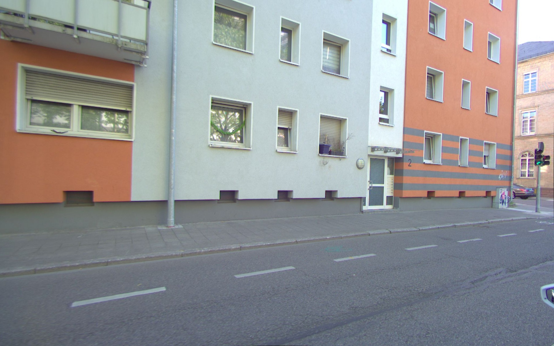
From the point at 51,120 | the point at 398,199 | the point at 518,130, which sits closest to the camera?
the point at 51,120

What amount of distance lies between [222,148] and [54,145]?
3.77 metres

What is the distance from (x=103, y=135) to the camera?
671cm

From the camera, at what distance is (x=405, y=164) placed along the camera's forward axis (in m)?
12.0

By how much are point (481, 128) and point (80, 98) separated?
57.2 ft

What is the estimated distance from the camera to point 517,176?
29906mm

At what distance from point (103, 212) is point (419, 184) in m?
11.8

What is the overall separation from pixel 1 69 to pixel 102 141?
2.17 meters

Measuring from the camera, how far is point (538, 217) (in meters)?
11.8

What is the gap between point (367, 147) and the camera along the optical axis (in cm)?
1094

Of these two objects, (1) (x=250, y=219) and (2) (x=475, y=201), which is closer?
(1) (x=250, y=219)

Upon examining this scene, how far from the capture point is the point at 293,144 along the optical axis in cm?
930

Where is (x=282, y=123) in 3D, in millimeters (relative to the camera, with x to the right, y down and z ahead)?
(117, -1614, 9311)

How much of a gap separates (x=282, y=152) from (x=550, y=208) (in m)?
15.9

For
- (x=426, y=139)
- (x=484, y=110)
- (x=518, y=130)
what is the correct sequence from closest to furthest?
1. (x=426, y=139)
2. (x=484, y=110)
3. (x=518, y=130)

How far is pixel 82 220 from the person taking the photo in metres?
6.61

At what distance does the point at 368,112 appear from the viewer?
1093 cm

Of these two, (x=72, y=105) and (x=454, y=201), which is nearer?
(x=72, y=105)

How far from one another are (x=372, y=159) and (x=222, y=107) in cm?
648

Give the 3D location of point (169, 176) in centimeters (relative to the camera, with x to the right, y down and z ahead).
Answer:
(-276, 3, 714)

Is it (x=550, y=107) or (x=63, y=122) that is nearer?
(x=63, y=122)

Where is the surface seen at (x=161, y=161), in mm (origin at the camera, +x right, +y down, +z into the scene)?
(-2995, -330, 7234)

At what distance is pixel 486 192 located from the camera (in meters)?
15.5
